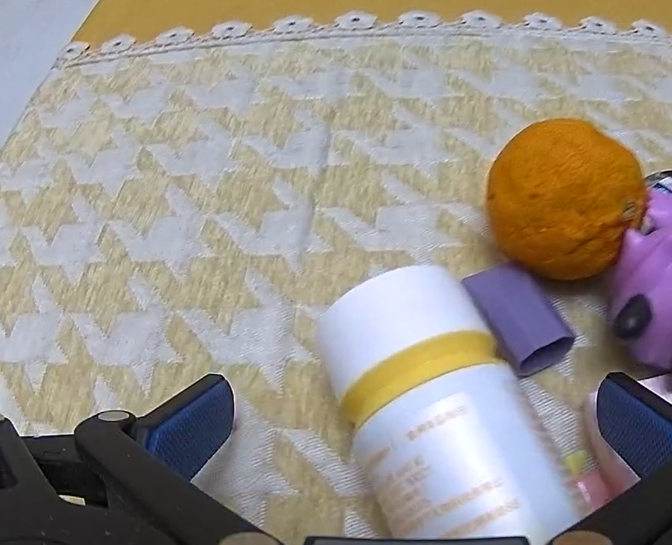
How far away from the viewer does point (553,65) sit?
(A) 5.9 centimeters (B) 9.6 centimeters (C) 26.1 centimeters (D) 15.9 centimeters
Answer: (C)
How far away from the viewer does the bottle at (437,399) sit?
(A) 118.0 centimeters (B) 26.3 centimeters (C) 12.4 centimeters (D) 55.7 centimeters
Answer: (C)
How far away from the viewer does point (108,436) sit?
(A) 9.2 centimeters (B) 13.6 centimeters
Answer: (A)
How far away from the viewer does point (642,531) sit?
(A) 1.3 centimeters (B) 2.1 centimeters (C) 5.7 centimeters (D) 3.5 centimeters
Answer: (C)
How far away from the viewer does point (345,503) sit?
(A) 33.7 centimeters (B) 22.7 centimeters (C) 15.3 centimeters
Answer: (C)
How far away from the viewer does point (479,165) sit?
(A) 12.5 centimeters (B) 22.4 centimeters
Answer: (B)
